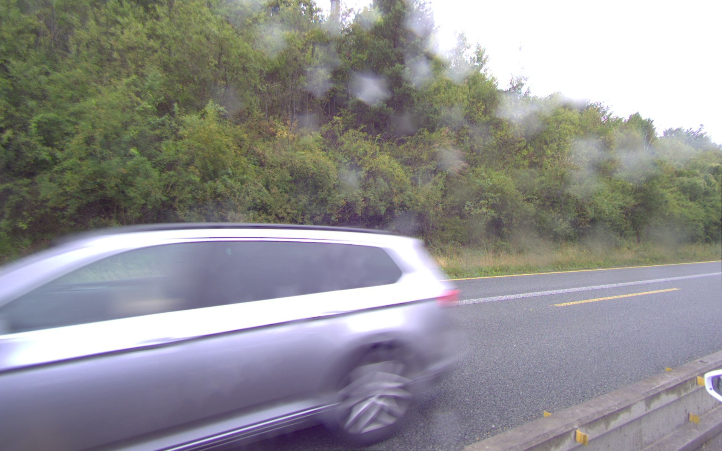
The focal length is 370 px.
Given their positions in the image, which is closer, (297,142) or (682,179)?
(297,142)

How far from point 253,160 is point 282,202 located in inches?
83.1

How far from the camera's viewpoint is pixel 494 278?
10.9ft

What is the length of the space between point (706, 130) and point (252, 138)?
9489cm

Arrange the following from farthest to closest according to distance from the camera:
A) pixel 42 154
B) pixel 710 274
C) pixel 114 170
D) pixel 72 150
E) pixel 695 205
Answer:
pixel 695 205 → pixel 710 274 → pixel 42 154 → pixel 114 170 → pixel 72 150

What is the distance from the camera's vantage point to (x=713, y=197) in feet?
114

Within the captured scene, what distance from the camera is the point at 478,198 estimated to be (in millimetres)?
16586

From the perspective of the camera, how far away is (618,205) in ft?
83.7

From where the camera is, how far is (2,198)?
9.07 meters

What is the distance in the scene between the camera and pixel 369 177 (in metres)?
15.1

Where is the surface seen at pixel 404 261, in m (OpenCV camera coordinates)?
(0.33, 0.26, 3.02)

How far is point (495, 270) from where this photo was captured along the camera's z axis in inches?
127

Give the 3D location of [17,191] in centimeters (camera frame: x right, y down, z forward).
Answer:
(-844, -87, 903)

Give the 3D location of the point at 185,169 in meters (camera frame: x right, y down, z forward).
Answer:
(-5.10, -1.62, 10.60)

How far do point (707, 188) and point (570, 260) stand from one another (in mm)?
28915

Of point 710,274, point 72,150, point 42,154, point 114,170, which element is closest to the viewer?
point 72,150

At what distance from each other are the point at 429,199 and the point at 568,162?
12029 mm

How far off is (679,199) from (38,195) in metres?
38.0

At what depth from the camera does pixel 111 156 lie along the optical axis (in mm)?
8981

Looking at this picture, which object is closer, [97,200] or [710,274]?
[97,200]

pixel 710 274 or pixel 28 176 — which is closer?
pixel 28 176

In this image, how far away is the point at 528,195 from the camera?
21287 millimetres

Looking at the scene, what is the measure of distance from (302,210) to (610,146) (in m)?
27.0
